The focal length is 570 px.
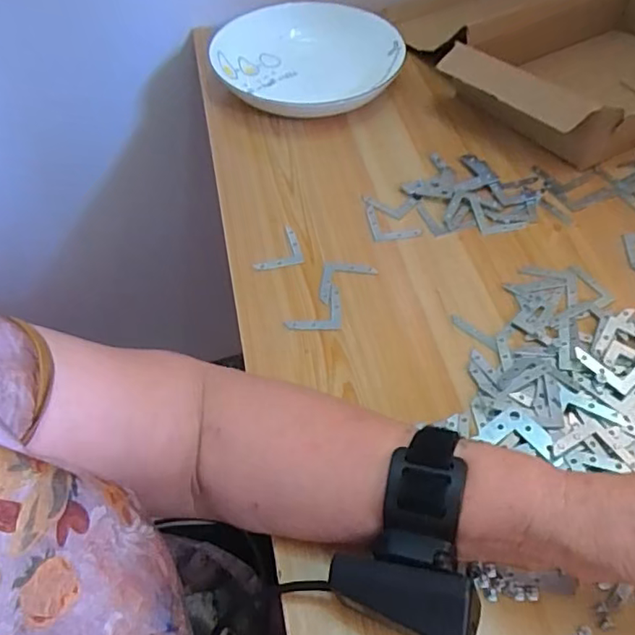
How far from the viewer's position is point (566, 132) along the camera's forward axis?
0.501m

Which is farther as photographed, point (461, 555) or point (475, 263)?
point (475, 263)

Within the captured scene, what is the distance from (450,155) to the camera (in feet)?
1.806

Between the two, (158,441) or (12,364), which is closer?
(12,364)

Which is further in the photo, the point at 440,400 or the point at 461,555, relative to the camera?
the point at 440,400

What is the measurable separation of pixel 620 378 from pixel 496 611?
179 mm

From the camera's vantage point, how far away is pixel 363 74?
63.8cm

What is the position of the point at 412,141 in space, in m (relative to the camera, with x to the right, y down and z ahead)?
(0.093, -0.172, 0.563)

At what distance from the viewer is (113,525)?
0.220 m

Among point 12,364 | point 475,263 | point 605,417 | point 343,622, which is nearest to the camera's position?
point 12,364

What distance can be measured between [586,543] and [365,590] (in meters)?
0.104

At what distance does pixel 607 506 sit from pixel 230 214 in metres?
0.370

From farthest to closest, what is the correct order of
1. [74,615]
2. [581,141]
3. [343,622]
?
1. [581,141]
2. [343,622]
3. [74,615]

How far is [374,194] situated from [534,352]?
0.201 m

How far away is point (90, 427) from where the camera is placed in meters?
0.250

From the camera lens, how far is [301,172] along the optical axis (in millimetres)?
536

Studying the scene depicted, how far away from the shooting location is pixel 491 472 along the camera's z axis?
260mm

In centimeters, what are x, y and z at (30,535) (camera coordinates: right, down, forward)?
(-9.8, 7.4, 19.1)

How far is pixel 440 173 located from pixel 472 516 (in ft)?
1.183

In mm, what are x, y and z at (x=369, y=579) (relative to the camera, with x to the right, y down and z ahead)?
(25, 128, 273)

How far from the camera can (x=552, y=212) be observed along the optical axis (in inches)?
19.83

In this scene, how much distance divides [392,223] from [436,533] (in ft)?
0.955

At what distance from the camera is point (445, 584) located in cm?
25.7
